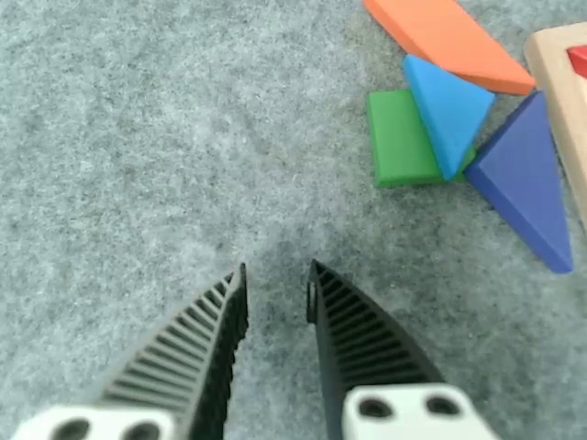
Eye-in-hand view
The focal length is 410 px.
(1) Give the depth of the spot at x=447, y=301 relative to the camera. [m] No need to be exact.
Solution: 0.14 m
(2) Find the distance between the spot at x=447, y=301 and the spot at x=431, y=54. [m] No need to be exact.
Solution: 0.09 m
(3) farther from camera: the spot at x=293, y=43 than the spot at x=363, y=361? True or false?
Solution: true
